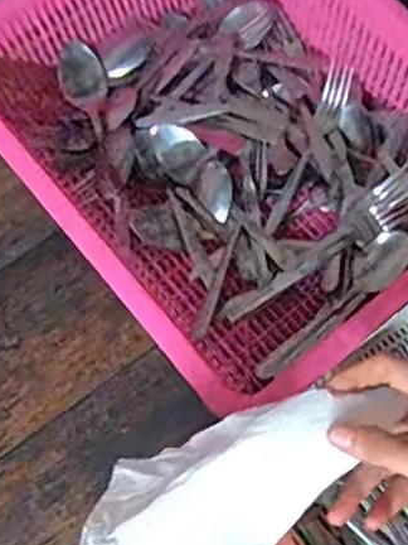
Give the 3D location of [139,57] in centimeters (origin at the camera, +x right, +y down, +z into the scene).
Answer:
(-5.7, -19.3, 69.8)

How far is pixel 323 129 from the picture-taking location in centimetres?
64.2

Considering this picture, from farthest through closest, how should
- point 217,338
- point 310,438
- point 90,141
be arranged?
point 90,141 > point 217,338 > point 310,438

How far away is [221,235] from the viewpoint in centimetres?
63.9

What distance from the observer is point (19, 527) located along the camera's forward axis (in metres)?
0.597

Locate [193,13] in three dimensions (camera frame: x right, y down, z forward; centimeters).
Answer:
(-0.9, -23.8, 71.2)

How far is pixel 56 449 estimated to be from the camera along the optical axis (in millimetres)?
613

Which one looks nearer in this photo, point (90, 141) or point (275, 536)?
point (275, 536)

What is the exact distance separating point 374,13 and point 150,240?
0.258 metres

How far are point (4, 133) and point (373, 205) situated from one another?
0.283m

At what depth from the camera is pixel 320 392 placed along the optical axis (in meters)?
0.362

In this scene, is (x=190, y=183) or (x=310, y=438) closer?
(x=310, y=438)

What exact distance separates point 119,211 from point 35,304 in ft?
0.351

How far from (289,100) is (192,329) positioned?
22.0 cm

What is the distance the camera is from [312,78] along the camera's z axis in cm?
66.8

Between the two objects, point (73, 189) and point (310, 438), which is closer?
point (310, 438)

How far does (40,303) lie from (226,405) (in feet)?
0.756

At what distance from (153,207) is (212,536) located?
347 mm

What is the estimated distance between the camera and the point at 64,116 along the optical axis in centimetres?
65.9

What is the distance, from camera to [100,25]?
678mm

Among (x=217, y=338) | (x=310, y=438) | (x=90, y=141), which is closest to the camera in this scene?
(x=310, y=438)

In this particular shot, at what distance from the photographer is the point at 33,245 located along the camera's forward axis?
0.669 meters

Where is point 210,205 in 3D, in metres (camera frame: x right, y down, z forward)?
(0.006, -0.057, 0.646)
